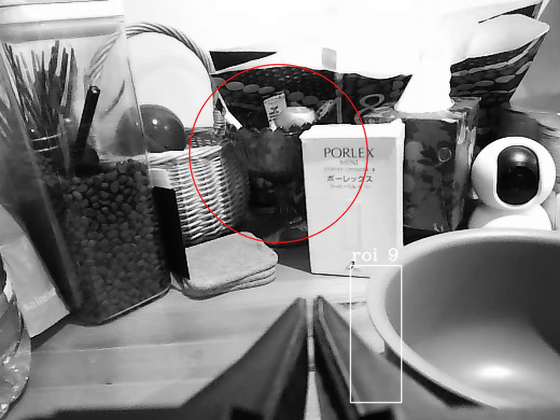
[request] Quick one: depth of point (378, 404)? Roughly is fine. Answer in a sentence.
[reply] Point (378, 404) sits about 8 cm away.
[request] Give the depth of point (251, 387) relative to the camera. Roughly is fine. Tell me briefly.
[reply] Estimated at 9 cm.
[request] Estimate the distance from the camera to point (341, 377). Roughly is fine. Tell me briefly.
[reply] Roughly 9 cm from the viewpoint.
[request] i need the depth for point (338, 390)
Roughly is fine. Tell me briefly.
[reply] 9 cm, roughly.
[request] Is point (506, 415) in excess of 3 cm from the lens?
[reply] yes
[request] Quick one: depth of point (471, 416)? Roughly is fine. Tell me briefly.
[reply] Around 6 cm.
